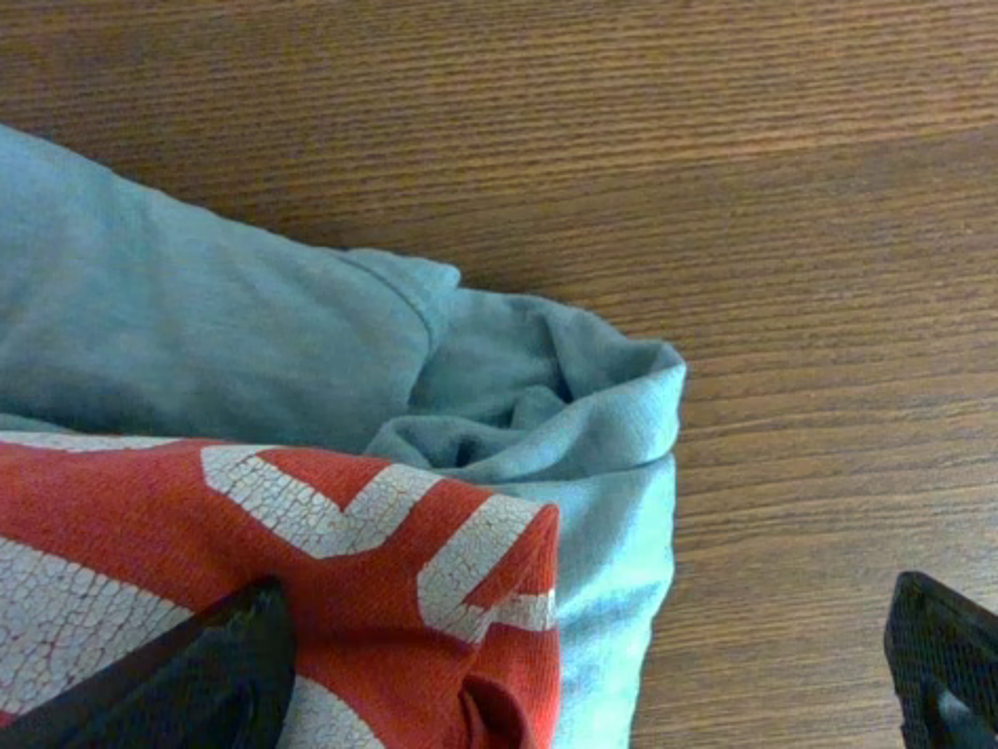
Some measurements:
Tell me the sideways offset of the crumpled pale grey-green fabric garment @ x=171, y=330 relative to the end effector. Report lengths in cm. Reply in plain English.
Roughly 8.5 centimetres left.

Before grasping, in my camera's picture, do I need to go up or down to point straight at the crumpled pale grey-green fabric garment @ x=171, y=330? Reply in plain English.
Nudge it up.

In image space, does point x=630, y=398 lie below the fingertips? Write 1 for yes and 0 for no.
0.

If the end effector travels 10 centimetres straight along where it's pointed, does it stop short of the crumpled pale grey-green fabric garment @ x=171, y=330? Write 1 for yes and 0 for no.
0

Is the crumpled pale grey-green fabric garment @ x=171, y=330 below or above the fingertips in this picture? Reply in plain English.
The crumpled pale grey-green fabric garment @ x=171, y=330 appears above the fingertips in the picture.

